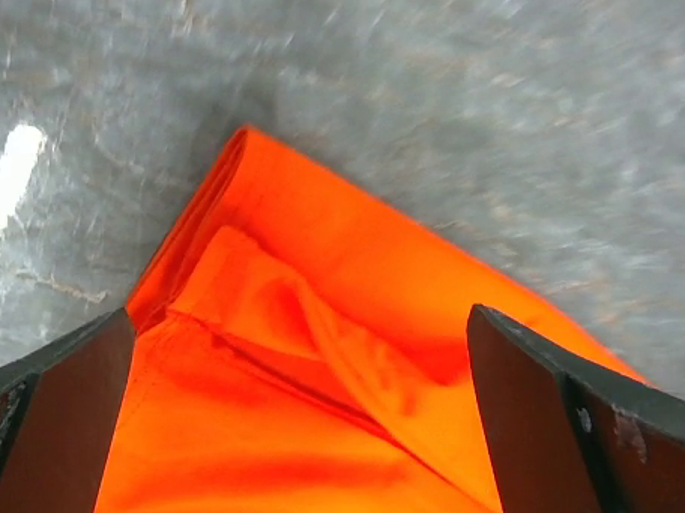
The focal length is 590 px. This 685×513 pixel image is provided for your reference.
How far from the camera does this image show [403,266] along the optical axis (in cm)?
27.5

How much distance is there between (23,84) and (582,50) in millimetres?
264

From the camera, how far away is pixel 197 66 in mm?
236

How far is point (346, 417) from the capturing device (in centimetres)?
27.1

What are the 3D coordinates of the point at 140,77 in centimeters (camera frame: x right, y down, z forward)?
(-8.1, -7.2, 22.8)

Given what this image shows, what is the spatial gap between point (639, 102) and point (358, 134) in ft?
0.55

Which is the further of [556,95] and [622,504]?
[556,95]

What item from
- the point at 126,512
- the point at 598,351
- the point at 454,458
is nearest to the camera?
the point at 126,512

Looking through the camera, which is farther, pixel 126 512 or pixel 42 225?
pixel 126 512

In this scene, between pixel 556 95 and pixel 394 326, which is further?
pixel 556 95

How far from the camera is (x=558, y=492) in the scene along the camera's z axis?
10.0 centimetres

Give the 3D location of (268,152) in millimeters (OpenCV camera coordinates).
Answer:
(-31, -43, 240)

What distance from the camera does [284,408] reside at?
0.26 metres

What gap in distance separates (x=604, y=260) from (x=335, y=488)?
0.628 ft

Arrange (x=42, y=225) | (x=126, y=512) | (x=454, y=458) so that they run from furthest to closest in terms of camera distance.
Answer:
(x=454, y=458), (x=126, y=512), (x=42, y=225)

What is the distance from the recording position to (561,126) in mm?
309

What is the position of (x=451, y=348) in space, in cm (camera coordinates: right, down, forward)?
(5.1, 4.4, 28.5)

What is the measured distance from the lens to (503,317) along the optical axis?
0.446 ft

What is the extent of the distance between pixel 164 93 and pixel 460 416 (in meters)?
0.19

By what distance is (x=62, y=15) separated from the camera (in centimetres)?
21.5

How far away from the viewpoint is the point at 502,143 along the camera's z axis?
0.30m

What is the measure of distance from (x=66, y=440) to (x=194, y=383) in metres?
0.14

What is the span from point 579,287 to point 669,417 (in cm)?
26.1
